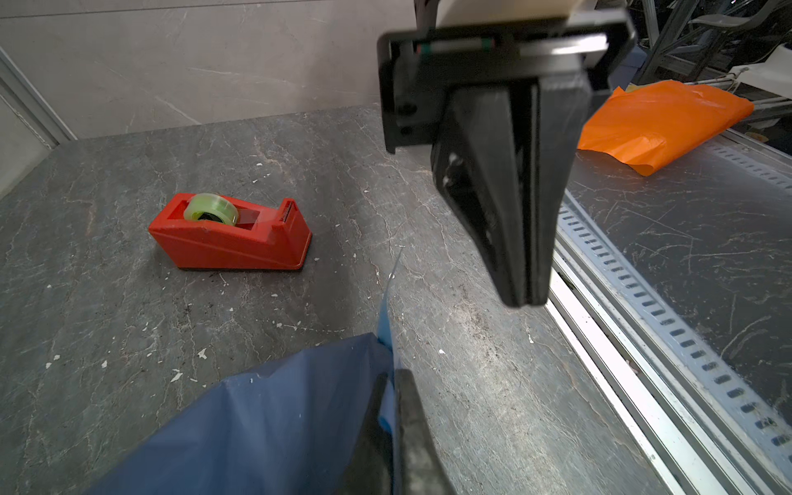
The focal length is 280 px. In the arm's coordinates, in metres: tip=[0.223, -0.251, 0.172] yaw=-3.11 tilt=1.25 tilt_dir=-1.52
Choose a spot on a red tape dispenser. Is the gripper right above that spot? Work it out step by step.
Red tape dispenser: at (231, 235)
Where the gripper would land: (407, 468)
Gap right in the picture ≈ -0.180 m
Gap up in the picture ≈ 0.180 m
Picture right, in the arm's axes = (cos(yaw), sin(yaw)) = (cos(-3.11), sin(-3.11)) = (-1.000, -0.032)
Picture up, in the arm's axes = (-sin(yaw), cos(yaw)) = (0.032, -1.000)
Move = gap right * picture right + gap up * picture up = -0.180 * (-1.000, -0.032) + 0.180 * (0.032, -1.000) = (0.186, -0.174) m
Goal = tip + move = (0.223, -0.251) + (0.186, -0.174) = (0.409, -0.425) m
Distance to move = sqrt(0.186^2 + (-0.174)^2) = 0.255 m
Lined up (within 0.02 m)? 0.255 >= 0.02, so no
